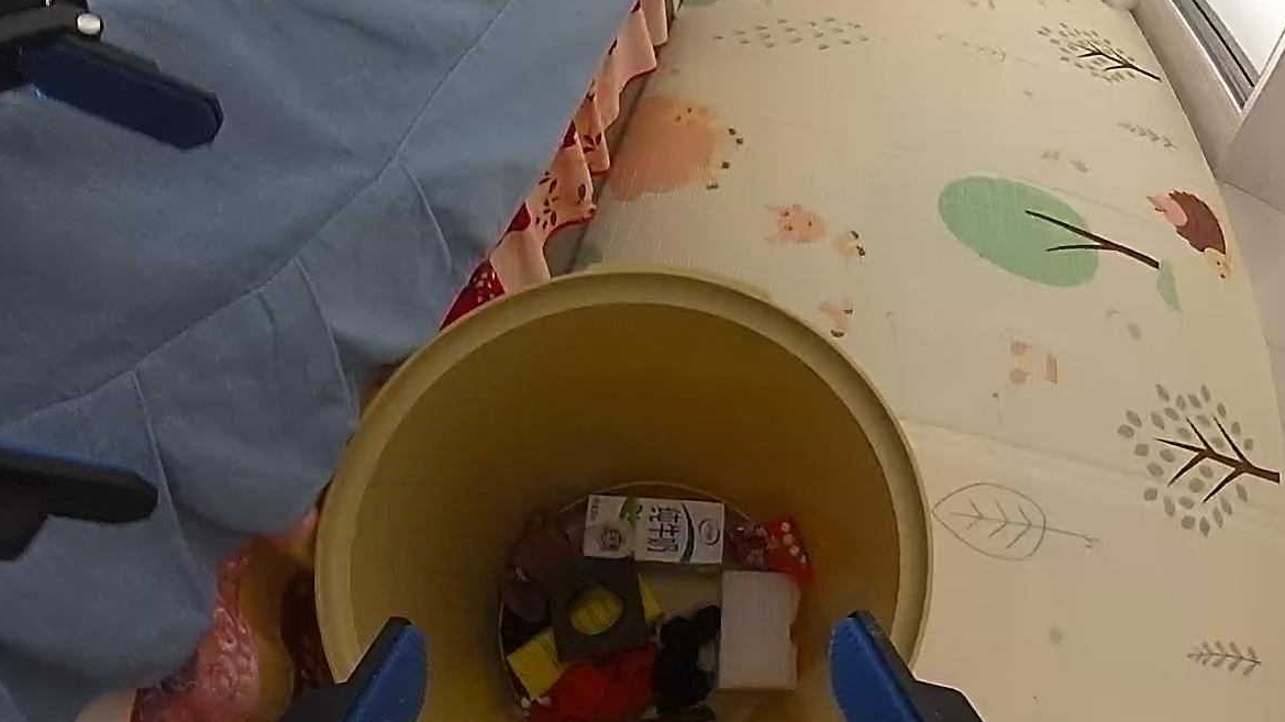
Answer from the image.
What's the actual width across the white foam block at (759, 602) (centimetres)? 5.2
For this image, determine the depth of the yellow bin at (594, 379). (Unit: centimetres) 42.0
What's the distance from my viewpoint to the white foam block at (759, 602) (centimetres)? 46.5
